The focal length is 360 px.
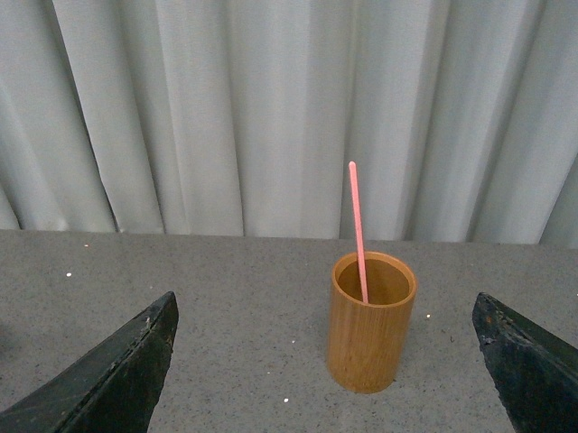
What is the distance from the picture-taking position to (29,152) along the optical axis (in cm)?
58.0

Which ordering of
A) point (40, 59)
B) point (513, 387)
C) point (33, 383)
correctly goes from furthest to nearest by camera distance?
point (40, 59) > point (33, 383) > point (513, 387)

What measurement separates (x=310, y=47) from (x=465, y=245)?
413 mm

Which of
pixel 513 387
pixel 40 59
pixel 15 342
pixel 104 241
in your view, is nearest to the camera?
pixel 513 387

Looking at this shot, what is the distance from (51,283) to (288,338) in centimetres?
36.8

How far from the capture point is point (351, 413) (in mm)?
361

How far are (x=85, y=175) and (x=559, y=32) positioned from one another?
2.403ft

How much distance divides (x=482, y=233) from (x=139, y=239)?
62.7 centimetres

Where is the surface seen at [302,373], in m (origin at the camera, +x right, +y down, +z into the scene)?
(0.014, 0.170, 0.401)

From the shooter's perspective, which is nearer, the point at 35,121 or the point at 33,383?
the point at 33,383

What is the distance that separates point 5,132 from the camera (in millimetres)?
572

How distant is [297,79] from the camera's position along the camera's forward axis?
49.6 centimetres

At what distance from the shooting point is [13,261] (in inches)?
22.72

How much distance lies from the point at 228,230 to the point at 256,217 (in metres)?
0.053

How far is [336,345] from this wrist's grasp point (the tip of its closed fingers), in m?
0.287

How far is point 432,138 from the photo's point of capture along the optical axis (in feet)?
1.928

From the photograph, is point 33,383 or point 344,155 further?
point 344,155

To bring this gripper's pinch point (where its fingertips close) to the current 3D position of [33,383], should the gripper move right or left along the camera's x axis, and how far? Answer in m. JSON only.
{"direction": "left", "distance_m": 0.288}

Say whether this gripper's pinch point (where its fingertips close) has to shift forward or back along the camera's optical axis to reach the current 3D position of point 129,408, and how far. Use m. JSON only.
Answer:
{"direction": "back", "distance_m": 0.025}

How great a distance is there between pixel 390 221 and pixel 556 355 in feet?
1.833

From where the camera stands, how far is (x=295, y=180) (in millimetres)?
581

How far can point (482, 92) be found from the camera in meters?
0.514

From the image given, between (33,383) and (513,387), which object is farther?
(33,383)

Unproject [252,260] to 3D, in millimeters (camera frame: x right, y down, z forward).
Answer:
(-59, 63, 577)

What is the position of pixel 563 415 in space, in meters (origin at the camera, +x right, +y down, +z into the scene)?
(0.054, 0.039, 0.071)

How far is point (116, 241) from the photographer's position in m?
0.623

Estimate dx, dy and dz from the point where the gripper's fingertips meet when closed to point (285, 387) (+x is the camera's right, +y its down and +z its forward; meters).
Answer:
(-0.012, 0.157, 0.286)
